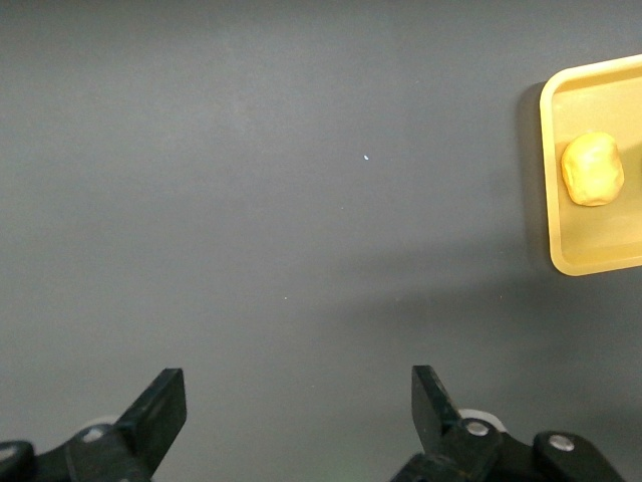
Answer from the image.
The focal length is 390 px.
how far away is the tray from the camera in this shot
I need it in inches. ~21.0 inches
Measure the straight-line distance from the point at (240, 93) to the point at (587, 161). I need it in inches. ~17.5 inches
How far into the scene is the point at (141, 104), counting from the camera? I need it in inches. ~20.1 inches
